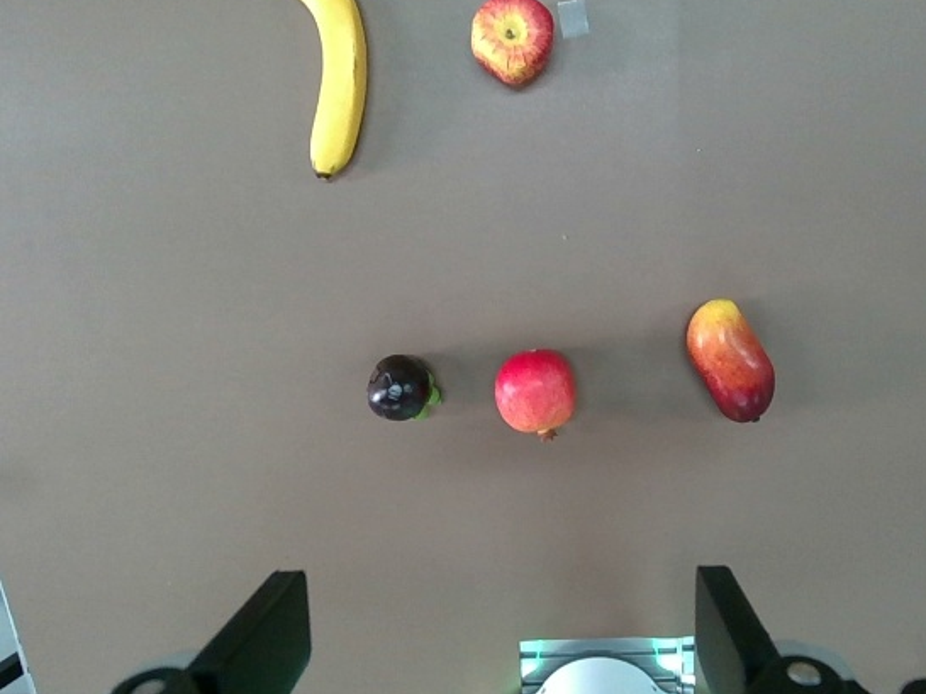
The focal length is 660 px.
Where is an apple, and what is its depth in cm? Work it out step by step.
Position in the image: (514, 22)
Opposite edges: (482, 5), (543, 67)
Apparent size = √((543 - 482)² + (67 - 5)²) = 87 px
Physical size ≈ 6.8 cm
Depth = focal length × physical size / apparent size = 660 × 6.8 / 87 = 51.6 cm
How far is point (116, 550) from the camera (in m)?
0.727
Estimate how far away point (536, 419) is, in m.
0.603
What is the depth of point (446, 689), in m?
0.760
